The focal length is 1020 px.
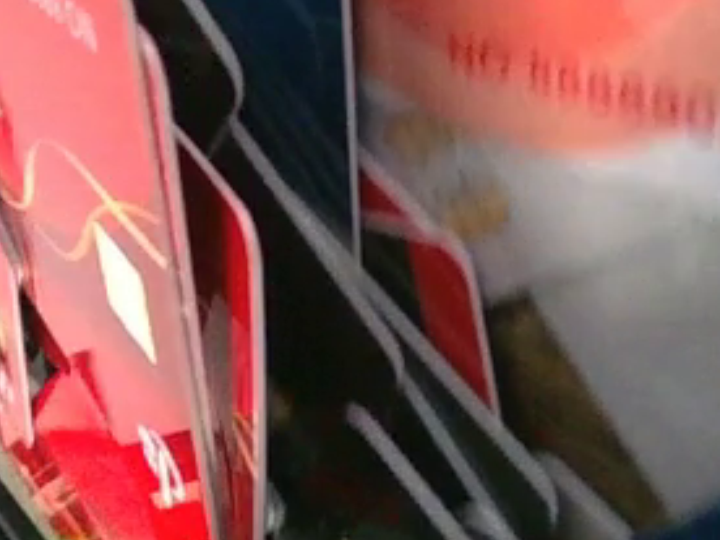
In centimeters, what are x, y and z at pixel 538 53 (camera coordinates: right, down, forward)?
(1.1, -1.3, 6.5)

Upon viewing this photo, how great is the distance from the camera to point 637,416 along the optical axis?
0.240ft

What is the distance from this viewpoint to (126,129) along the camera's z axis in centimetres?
8.8

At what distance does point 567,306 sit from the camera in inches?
2.90

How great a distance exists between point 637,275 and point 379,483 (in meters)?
0.035

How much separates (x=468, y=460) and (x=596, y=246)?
0.023 m

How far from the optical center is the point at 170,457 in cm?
11.3

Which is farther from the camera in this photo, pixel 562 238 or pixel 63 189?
pixel 63 189

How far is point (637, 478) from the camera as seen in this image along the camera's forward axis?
0.076m

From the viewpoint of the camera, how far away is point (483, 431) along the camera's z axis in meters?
0.082

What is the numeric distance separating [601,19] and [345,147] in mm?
27

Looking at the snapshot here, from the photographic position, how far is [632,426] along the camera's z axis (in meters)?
0.074

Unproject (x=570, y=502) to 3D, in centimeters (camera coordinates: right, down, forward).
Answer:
(1.6, 1.8, 8.2)

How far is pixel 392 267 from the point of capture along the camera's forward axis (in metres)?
0.086

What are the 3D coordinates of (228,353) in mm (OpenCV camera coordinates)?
(-12, 7, 89)

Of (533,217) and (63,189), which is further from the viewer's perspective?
(63,189)

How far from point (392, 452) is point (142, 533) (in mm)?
60

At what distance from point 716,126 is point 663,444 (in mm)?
25

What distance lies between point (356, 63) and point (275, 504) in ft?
0.175

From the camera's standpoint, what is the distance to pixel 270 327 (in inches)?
3.88

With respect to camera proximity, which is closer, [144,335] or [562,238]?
[562,238]
